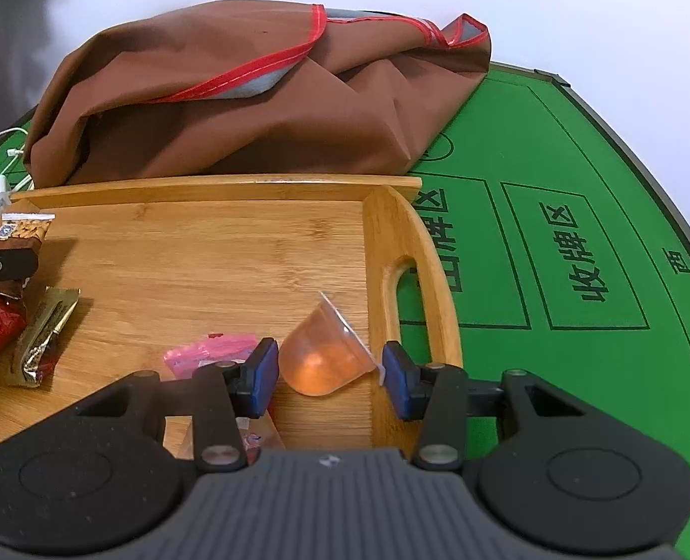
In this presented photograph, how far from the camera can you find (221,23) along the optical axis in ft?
0.78

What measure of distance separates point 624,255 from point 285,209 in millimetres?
290

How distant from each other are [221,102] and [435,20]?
0.52 m

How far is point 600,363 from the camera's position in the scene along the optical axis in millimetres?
195

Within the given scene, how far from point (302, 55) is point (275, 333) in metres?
0.20

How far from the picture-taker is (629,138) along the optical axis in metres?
0.64

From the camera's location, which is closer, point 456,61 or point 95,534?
point 95,534

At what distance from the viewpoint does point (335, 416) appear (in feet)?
0.55

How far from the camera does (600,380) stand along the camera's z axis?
0.19 meters

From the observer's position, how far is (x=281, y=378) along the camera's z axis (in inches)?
6.77

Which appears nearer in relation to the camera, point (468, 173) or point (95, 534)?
point (95, 534)

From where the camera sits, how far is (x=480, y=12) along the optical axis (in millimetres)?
512

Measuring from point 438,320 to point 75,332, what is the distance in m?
0.21

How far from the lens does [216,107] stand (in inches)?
9.15

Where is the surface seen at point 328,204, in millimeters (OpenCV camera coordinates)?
(-12, -55, 265)

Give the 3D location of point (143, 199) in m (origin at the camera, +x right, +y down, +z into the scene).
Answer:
(-0.159, -0.063, 0.260)

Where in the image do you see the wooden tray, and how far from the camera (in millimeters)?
[388, 238], 223 millimeters
